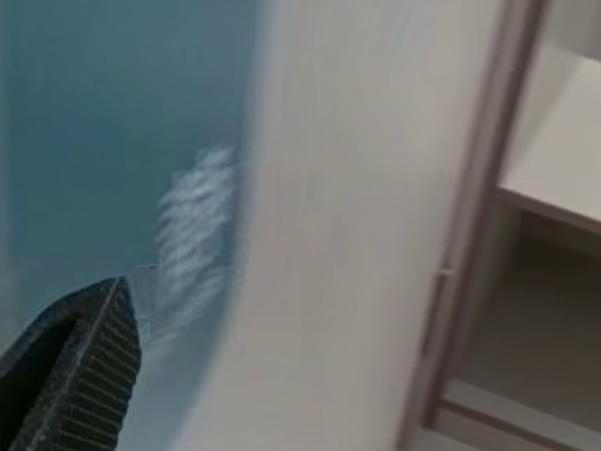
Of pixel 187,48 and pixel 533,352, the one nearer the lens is pixel 187,48.
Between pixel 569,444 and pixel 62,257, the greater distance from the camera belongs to pixel 569,444.
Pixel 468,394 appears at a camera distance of 1.345 m.
